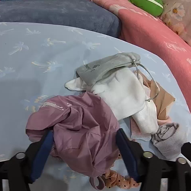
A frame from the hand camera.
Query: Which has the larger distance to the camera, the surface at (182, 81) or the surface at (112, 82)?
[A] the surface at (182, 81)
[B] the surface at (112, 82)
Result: A
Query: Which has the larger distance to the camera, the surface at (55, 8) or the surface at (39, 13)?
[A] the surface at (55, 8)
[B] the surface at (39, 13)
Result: A
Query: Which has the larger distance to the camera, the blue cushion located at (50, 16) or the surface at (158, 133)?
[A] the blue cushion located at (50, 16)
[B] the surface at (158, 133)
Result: A
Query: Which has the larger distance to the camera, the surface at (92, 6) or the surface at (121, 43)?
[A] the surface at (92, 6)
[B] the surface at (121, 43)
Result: A
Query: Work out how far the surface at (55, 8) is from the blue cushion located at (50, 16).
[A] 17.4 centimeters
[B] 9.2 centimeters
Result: B
